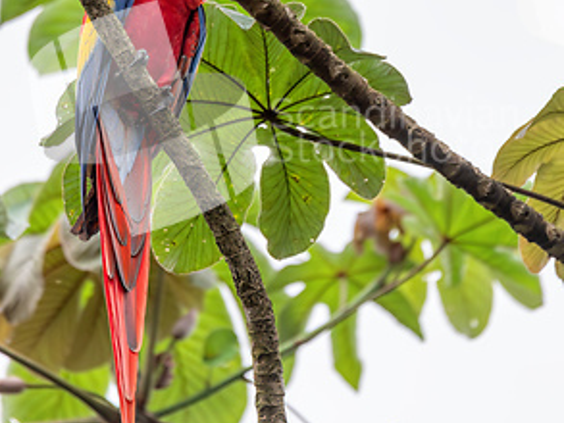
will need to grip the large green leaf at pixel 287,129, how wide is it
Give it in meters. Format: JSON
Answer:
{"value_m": 0.36}
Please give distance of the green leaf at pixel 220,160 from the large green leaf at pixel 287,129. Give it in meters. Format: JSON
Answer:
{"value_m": 0.12}
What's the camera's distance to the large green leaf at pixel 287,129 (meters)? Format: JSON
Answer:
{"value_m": 1.99}
